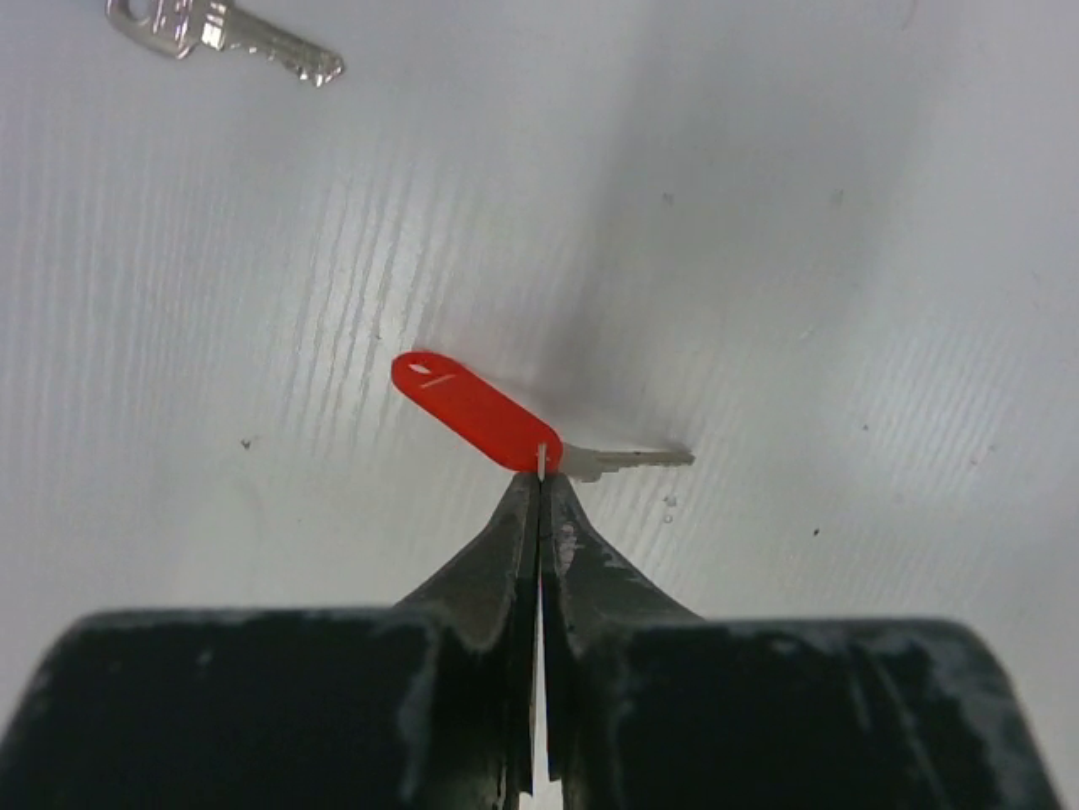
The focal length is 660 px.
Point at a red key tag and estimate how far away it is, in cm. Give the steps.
Pixel: (469, 405)
Opposite edges: (398, 357), (557, 468)
Size in pixels = sqrt((557 - 398)^2 + (468 - 357)^2) = 194 px
Actual size ≈ 5.0 cm
Distance = focal length * actual size / size in pixels = 660 * 5.0 / 194 = 17.0 cm
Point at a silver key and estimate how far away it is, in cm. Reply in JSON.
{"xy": [174, 26], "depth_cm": 15.0}
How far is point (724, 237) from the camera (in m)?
0.17
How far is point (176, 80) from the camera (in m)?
0.15
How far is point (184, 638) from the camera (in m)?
0.03
